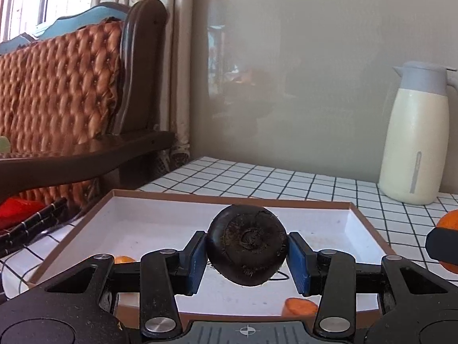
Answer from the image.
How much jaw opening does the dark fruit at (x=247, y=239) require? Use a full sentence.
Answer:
To grasp the dark fruit at (x=247, y=239), the gripper must open about 4 centimeters.
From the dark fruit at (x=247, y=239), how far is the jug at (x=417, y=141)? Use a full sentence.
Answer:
A straight line from the dark fruit at (x=247, y=239) to the jug at (x=417, y=141) would be 47 centimeters long.
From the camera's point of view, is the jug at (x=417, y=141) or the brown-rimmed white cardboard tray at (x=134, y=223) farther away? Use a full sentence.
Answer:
Of the pair the brown-rimmed white cardboard tray at (x=134, y=223) and the jug at (x=417, y=141), the one farther out is the jug.
